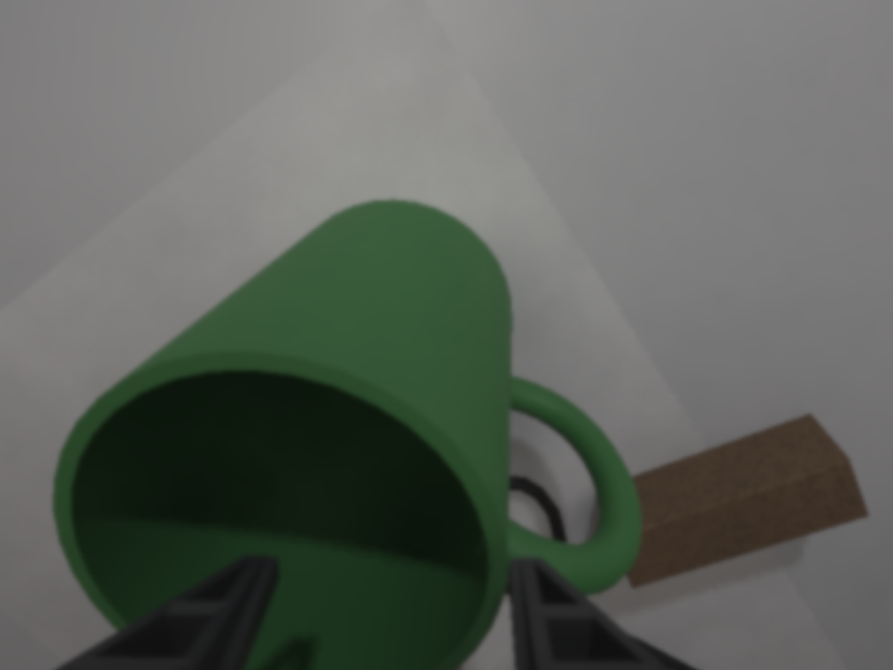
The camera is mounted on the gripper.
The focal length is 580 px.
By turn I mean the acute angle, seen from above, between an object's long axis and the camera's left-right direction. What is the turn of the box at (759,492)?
28°.
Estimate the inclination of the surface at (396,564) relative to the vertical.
0°.
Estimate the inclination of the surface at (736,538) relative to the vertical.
90°.
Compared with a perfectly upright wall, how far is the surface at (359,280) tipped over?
0°.
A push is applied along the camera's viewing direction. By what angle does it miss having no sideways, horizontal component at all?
26°.
